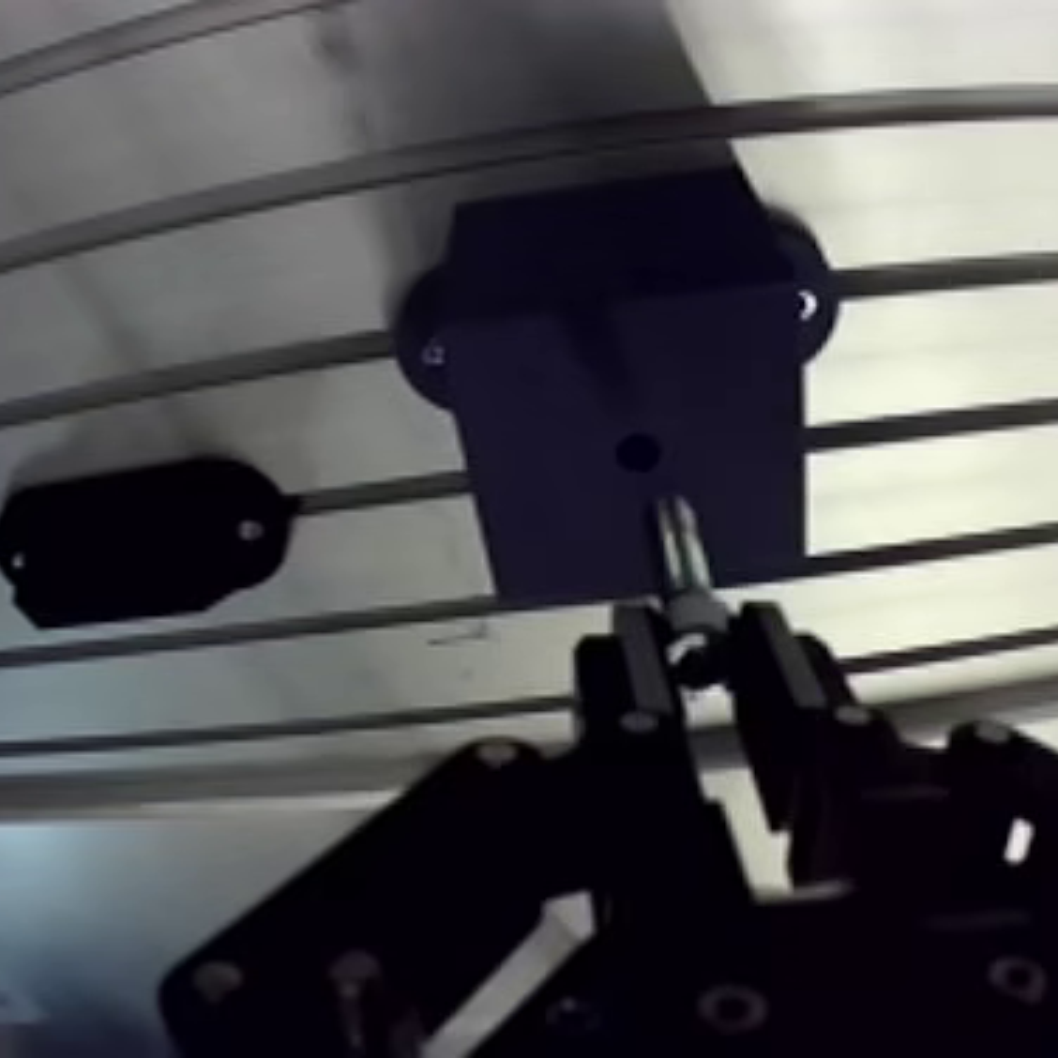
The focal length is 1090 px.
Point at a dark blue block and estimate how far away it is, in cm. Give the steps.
Pixel: (628, 381)
Edges: (447, 412), (807, 365)
Size in pixels = √((807 - 447)² + (412 - 365)²) = 363 px
Actual size ≈ 7.6 cm
Distance from the camera = focal length × actual size / size in pixels = 1090 × 7.6 / 363 = 22.8 cm
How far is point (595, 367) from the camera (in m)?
0.219
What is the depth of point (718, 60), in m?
0.241
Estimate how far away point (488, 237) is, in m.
0.246
